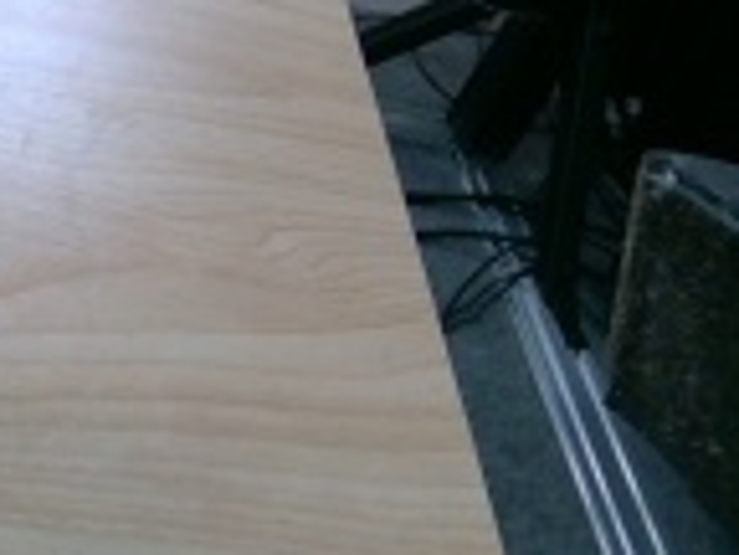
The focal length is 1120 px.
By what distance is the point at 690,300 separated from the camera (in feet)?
0.321

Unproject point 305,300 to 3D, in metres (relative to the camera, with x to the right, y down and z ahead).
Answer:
(-0.018, 0.006, 0.308)

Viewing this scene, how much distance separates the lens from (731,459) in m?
0.096

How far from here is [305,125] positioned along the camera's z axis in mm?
364

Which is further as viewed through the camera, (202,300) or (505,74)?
(505,74)

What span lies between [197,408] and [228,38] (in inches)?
6.31

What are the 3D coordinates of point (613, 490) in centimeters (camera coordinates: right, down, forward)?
(24.7, 22.2, 129.6)

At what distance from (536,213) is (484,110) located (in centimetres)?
13.9

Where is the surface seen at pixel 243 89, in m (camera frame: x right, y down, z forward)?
(-0.041, -0.061, 0.364)

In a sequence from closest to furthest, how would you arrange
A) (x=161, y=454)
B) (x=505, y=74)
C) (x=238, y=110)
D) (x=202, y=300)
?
(x=161, y=454) < (x=202, y=300) < (x=238, y=110) < (x=505, y=74)

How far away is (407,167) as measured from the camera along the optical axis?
54.17 inches

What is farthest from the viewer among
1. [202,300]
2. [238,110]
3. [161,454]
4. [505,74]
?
[505,74]

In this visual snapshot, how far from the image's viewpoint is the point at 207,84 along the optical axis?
35.7cm

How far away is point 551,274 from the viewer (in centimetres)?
131.2

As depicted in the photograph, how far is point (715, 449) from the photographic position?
97 millimetres

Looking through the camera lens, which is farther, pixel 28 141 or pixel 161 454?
pixel 28 141

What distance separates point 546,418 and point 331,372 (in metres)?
1.083

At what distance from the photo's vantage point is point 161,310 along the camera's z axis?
0.284 metres

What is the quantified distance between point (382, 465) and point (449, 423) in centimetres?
2.7

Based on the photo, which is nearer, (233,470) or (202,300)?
(233,470)

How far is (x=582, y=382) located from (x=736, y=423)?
1.265 metres

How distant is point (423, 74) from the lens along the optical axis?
1.473m

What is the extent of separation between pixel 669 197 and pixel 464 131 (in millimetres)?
1328
